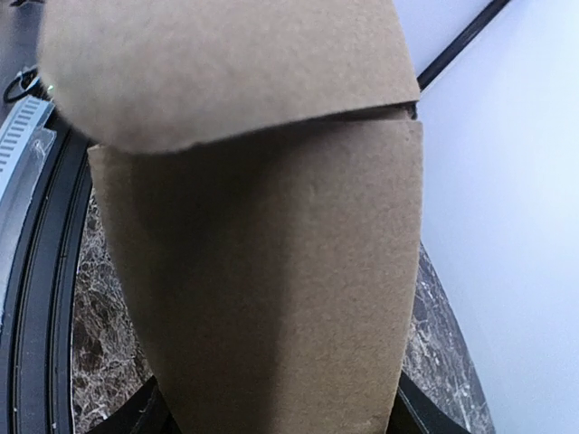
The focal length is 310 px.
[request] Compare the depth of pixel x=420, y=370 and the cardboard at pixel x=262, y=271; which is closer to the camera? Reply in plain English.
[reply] Closer: the cardboard at pixel x=262, y=271
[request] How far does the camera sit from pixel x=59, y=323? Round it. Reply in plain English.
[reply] 19cm, roughly.
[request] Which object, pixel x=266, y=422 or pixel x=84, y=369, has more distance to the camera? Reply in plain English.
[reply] Pixel x=84, y=369 is further.
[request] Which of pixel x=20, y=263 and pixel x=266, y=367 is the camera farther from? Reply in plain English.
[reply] Pixel x=20, y=263 is the farther one.
